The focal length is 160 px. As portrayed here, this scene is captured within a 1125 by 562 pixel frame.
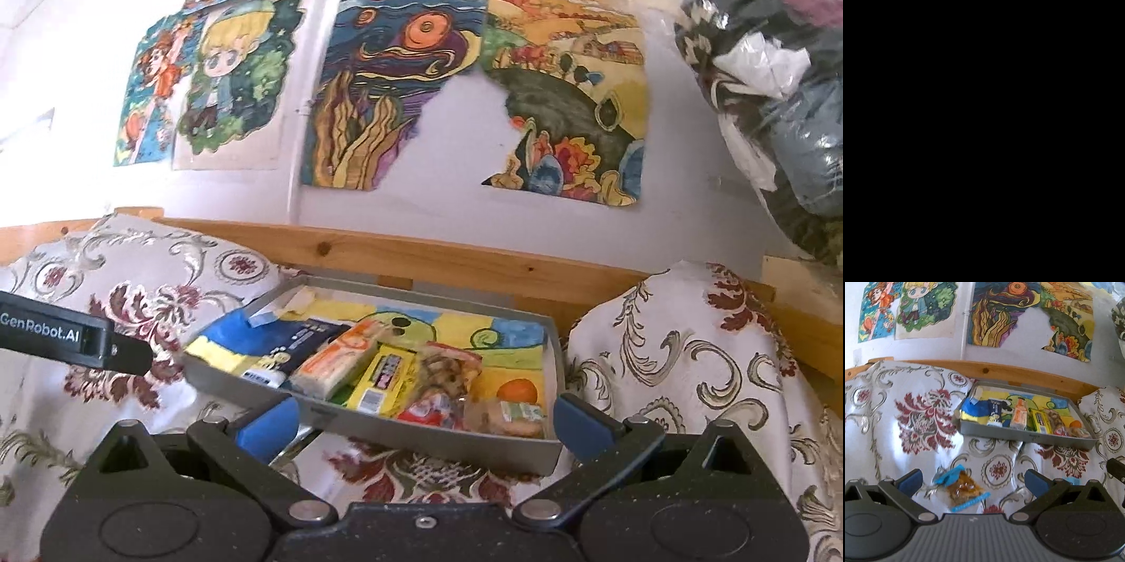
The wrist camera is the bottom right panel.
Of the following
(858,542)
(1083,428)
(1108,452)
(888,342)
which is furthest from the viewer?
(888,342)

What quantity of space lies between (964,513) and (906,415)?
230 mm

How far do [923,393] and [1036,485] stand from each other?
34.4 centimetres

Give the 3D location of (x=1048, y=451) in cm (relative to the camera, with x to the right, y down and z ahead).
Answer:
(14.6, 6.5, 33.9)

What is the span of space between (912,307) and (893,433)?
556 millimetres

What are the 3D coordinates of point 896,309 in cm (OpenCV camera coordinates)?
(-36.5, -49.2, 47.8)

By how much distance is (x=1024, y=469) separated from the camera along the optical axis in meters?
0.302

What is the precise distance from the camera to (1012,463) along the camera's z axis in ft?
0.981

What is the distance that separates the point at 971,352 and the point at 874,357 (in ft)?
1.493

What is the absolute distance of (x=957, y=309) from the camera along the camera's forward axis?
1.619 feet

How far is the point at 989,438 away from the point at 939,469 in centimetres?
14.2

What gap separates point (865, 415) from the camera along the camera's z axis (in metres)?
0.280

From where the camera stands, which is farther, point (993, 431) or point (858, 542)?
point (993, 431)

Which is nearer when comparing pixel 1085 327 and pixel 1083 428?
pixel 1083 428

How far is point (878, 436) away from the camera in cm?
24.2

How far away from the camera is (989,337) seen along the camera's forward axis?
54.2cm

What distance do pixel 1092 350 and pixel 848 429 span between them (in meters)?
0.867

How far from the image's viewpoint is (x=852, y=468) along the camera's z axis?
200mm

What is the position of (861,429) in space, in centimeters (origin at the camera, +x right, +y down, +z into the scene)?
(-25.8, 1.1, 26.1)

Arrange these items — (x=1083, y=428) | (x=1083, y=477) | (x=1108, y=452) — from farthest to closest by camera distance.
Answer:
(x=1083, y=428)
(x=1108, y=452)
(x=1083, y=477)

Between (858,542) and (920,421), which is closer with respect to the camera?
(858,542)

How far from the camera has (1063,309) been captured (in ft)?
1.534

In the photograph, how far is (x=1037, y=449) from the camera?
33.9 centimetres
